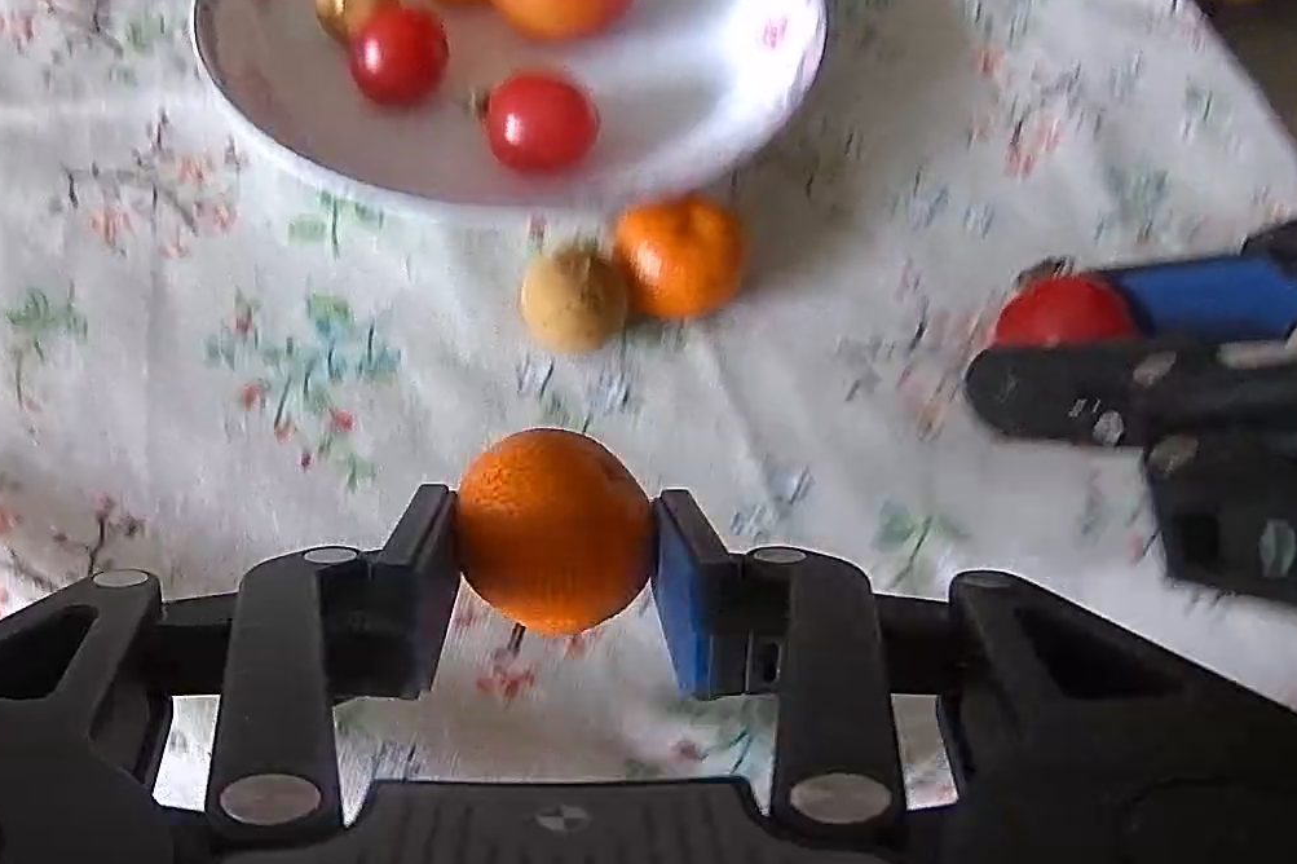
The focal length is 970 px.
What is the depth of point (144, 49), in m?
0.289
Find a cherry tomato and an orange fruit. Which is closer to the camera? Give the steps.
Cherry tomato: pixel (538, 115), depth ≈ 24.3 cm
Orange fruit: pixel (552, 524), depth ≈ 13.6 cm
Compare the depths: 13.6 < 24.3
Closer to the camera: orange fruit
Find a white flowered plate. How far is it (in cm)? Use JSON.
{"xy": [710, 62], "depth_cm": 28.4}
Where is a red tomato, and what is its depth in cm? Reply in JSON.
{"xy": [1063, 308], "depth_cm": 17.0}
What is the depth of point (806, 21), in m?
0.265
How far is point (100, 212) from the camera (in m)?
0.249
